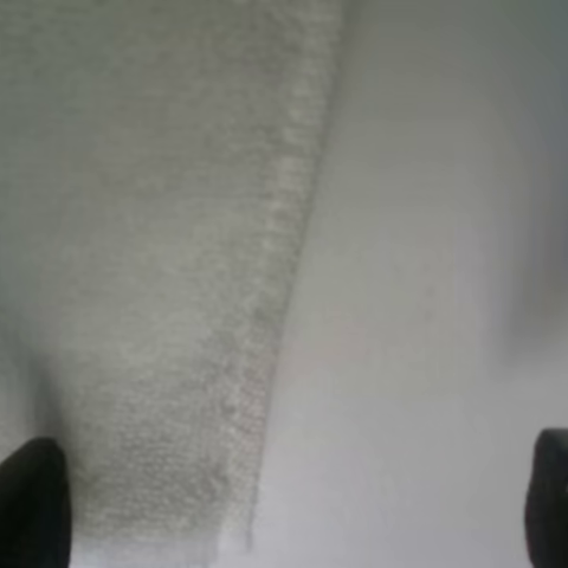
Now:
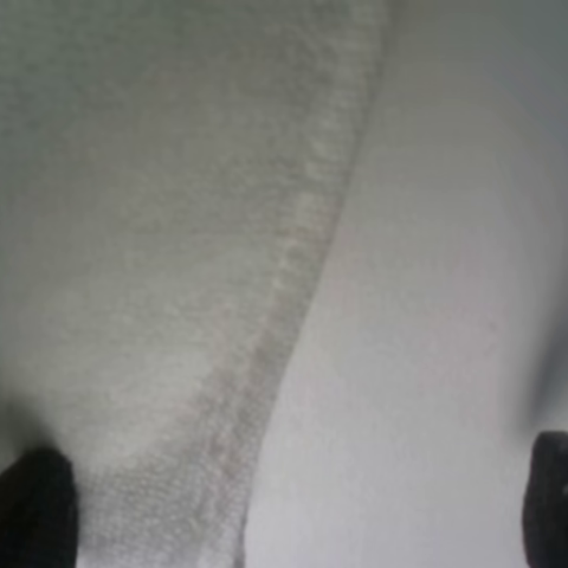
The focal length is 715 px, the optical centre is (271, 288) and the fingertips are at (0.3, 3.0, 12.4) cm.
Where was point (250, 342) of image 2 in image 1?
[247, 304]
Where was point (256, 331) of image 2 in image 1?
[251, 293]
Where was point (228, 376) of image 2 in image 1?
[229, 339]
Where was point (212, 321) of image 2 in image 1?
[209, 282]
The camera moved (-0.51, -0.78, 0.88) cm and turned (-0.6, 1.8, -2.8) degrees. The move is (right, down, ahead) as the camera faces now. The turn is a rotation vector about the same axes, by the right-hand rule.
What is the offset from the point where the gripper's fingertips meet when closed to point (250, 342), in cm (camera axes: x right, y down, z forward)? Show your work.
Match in image 1: (247, 304)
Lens distortion: small
With the camera's turn undone = (247, 304) rotated by (0.6, -1.8, 2.8) degrees = (224, 295)
Disparity in y = 295 − 342 = -47 px
Pixels from centre = 295 − 288 = 7 px
Depth = (focal length × move down − pixels from centre × move ahead) ÷ disparity = (715 × (-0.78) − 7 × 0.88) ÷ (-47) = (-557.7 − 6.16) ÷ (-47) = -563.86 ÷ (-47) = 12.0 cm
Right of the camera = (x − centre x) × depth ÷ focal length = (250 − 271) × 12.0 ÷ 715 = -0.4 cm
Down from the camera = (y − centre y) × depth ÷ focal length = (342 − 288) × 12.0 ÷ 715 = 0.9 cm
From the fingertips = (right, down, depth) − fingertips = (-0.4, 0.9, 12.0) − (0.3, 3.0, 12.4) = (-0.7, -2.1, -0.4) cm
Between the fingers? no
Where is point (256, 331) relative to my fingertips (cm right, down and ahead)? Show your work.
Match in image 1: (251, 293)
Lens distortion: small
With the camera's turn undone = (251, 293) rotated by (0.6, -1.8, 2.8) degrees = (228, 284)
Disparity in y = 284 − 331 = -47 px
Pixels from centre = 284 − 288 = -4 px
Depth = (focal length × move down − pixels from centre × move ahead) ÷ disparity = (715 × (-0.78) − (-4) × 0.88) ÷ (-47) = (-557.7 − (-3.52)) ÷ (-47) = -554.18 ÷ (-47) = 11.8 cm
Right of the camera = (x − centre x) × depth ÷ focal length = (256 − 271) × 11.8 ÷ 715 = -0.2 cm
Down from the camera = (y − centre y) × depth ÷ focal length = (331 − 288) × 11.8 ÷ 715 = 0.7 cm
From the fingertips = (right, down, depth) − fingertips = (-0.2, 0.7, 11.8) − (0.3, 3.0, 12.4) = (-0.5, -2.3, -0.6) cm
Between the fingers? no
